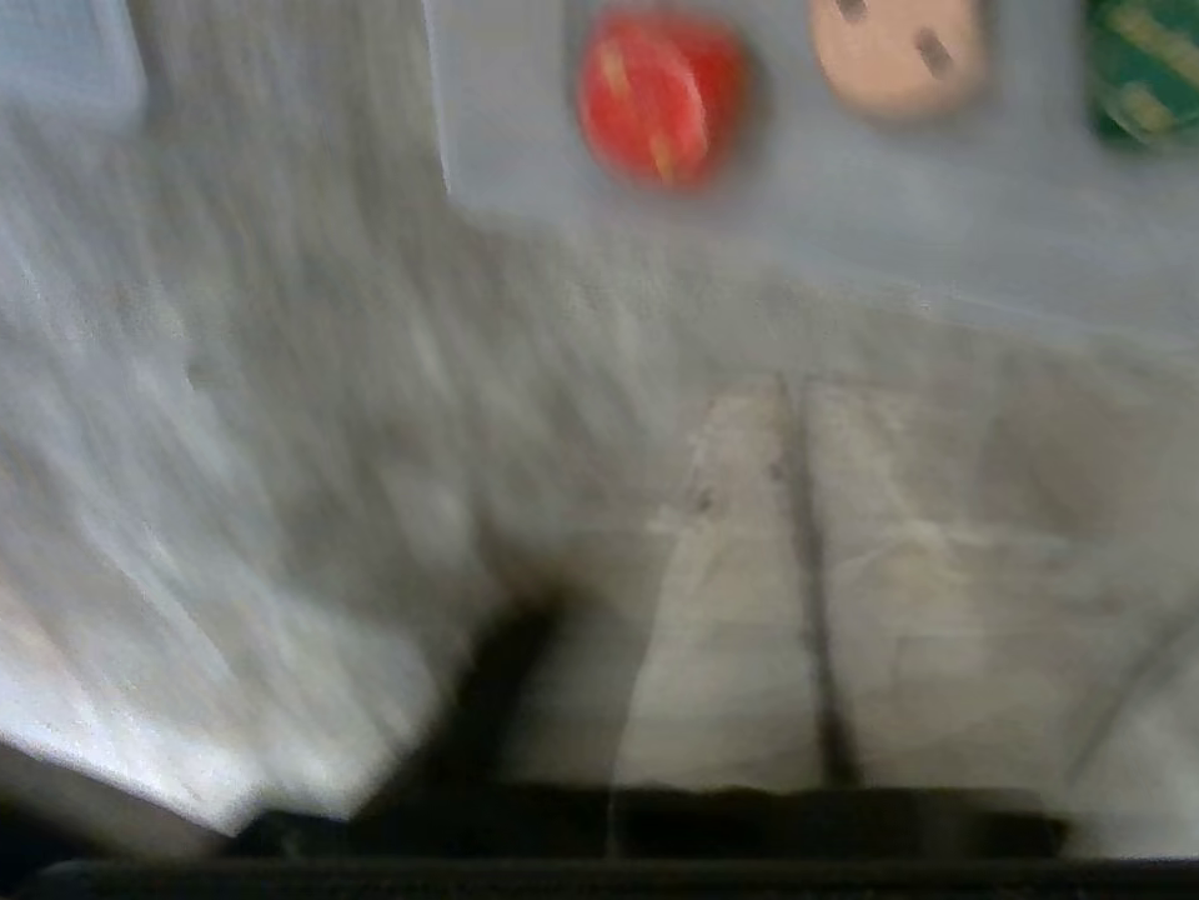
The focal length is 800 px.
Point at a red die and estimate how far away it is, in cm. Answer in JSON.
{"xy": [662, 89], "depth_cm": 26.4}
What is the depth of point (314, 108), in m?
0.36
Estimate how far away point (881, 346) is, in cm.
34.8
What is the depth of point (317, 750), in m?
0.74
